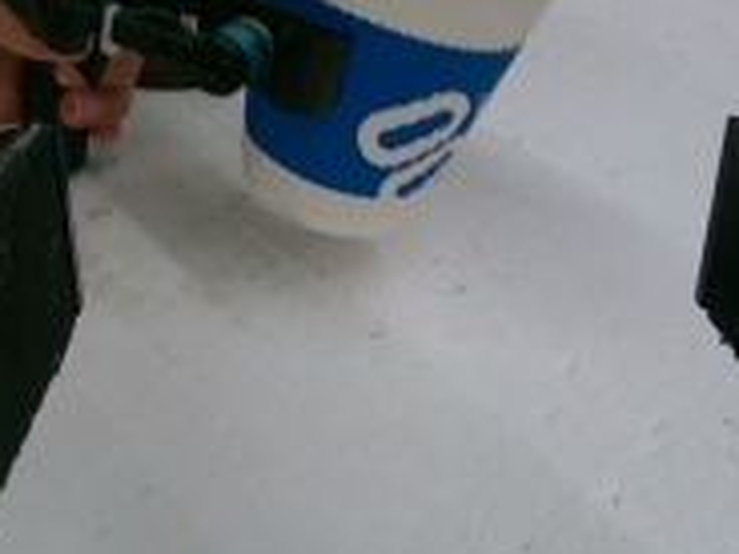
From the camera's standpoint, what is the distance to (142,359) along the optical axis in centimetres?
25.2

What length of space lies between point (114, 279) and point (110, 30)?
0.305 feet

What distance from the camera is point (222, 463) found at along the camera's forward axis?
227 mm

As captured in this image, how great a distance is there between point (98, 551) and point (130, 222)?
0.12 metres

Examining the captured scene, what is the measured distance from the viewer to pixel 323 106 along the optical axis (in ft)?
0.71

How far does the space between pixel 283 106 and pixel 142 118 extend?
0.472ft

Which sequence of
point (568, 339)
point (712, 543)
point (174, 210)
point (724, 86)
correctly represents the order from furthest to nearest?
1. point (724, 86)
2. point (174, 210)
3. point (568, 339)
4. point (712, 543)

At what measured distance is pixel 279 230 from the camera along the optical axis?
29.6cm

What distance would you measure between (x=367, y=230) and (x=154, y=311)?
0.231 feet

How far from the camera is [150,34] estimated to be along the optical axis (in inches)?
8.17

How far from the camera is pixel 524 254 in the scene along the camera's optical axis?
0.29 m

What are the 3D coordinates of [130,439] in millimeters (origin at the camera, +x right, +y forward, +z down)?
(-64, 231, 43)

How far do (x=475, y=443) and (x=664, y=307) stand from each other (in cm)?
8.2

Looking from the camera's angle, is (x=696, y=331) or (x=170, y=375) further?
(x=696, y=331)

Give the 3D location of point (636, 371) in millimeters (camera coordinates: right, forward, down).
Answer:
(76, 256, 26)

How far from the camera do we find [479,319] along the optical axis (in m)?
0.27

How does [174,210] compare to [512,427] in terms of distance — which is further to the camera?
[174,210]

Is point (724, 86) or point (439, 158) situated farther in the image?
point (724, 86)

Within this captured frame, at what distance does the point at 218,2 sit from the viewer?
0.21 m

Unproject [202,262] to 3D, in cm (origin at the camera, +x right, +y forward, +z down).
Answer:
(-5.5, 28.2, -0.5)

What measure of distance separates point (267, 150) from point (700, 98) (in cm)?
21.1

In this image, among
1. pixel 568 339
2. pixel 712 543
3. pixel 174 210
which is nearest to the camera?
pixel 712 543

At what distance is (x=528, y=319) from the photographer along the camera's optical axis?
26.9cm
